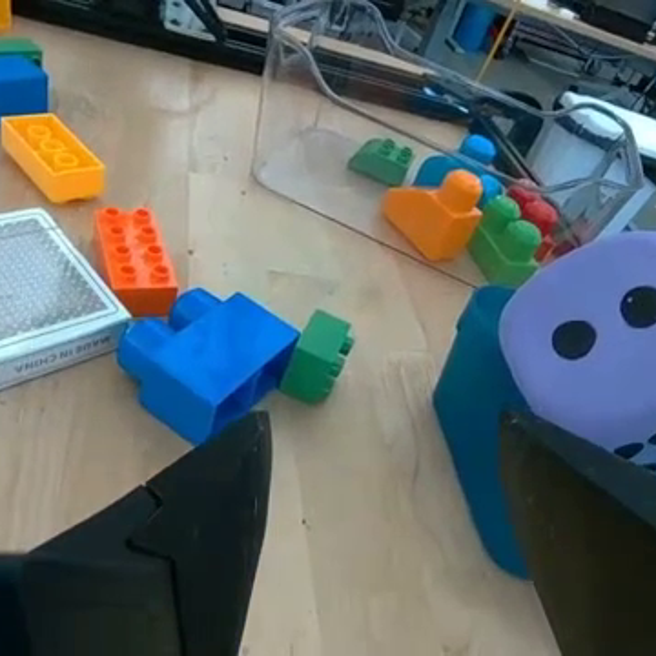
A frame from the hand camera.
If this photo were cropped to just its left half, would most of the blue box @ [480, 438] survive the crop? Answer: no
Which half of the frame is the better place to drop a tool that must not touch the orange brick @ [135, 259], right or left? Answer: right
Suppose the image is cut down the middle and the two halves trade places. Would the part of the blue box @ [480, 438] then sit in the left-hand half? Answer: yes
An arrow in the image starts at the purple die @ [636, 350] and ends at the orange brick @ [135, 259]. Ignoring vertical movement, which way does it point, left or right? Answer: left
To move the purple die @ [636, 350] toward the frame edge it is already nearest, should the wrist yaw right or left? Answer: left
